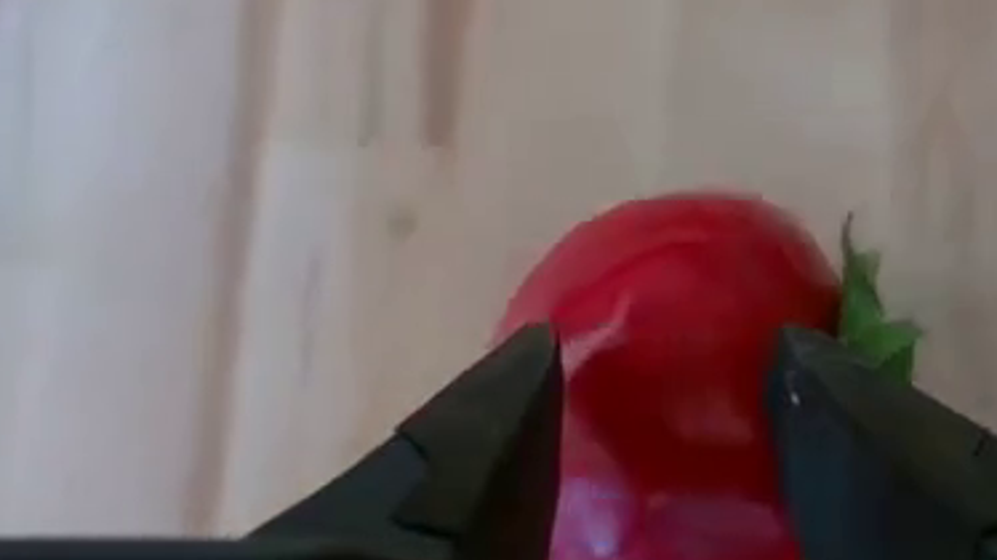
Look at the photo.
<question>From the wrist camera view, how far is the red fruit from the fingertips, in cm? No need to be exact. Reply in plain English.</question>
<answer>It's 1 cm.</answer>
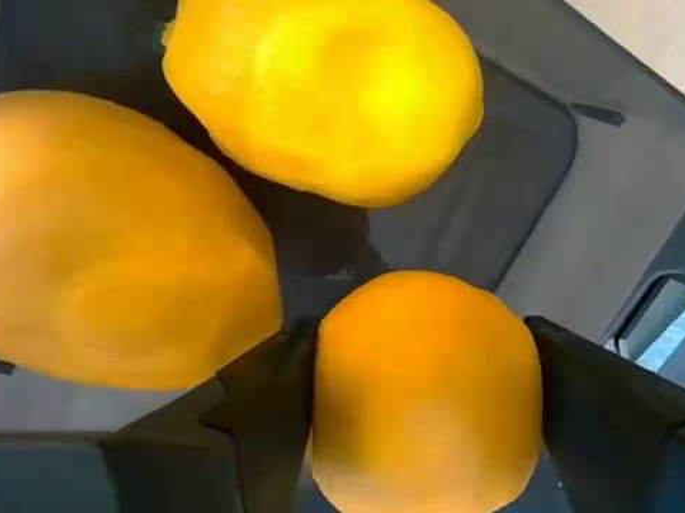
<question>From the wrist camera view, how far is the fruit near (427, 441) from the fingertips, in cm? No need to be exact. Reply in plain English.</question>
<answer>It's 3 cm.</answer>
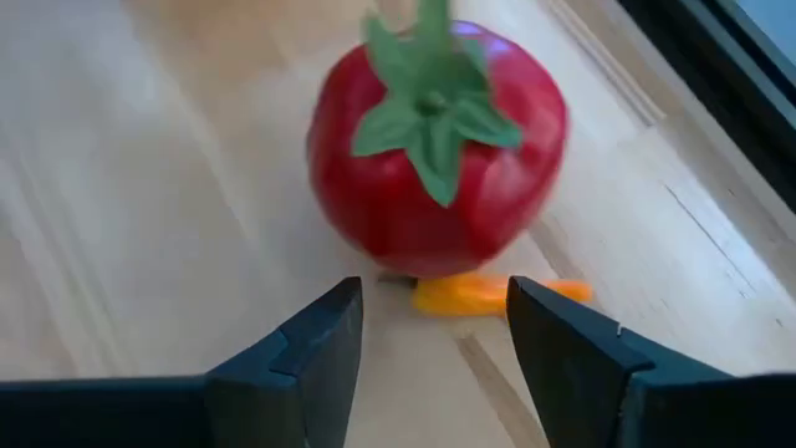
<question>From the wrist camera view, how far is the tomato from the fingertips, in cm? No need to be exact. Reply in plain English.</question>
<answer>It's 2 cm.</answer>
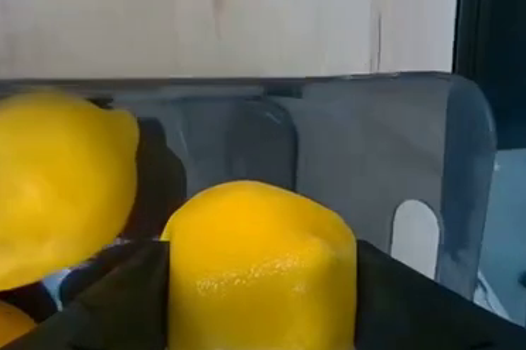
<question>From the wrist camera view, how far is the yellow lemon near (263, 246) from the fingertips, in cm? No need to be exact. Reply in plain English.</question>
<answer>It's 2 cm.</answer>
